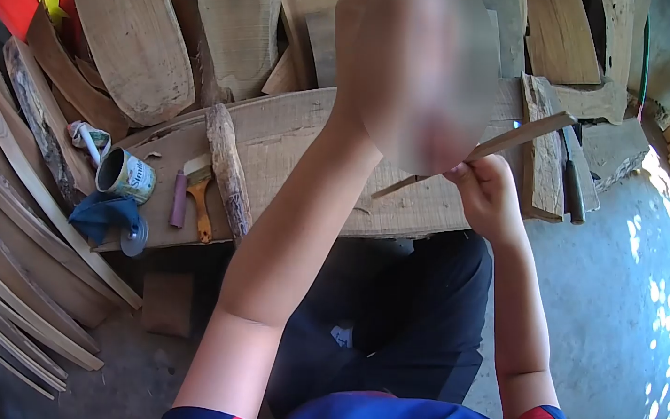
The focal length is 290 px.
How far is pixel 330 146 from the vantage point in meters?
0.174

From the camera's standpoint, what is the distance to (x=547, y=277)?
0.686 m

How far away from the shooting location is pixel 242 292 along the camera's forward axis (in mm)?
239

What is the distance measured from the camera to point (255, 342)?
236mm

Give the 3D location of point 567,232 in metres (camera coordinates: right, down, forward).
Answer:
(0.786, 0.045, 0.740)

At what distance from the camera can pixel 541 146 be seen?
1.494ft

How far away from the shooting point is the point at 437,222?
1.576 feet

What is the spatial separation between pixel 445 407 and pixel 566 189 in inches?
19.65

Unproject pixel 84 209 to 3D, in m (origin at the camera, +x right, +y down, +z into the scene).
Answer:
(-0.546, -0.023, 0.457)

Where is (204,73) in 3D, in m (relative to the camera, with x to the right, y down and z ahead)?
(-0.321, -0.355, 0.621)

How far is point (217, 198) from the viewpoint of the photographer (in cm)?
53.9

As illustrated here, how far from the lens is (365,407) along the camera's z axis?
25.1 centimetres

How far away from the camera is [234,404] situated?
0.175 metres
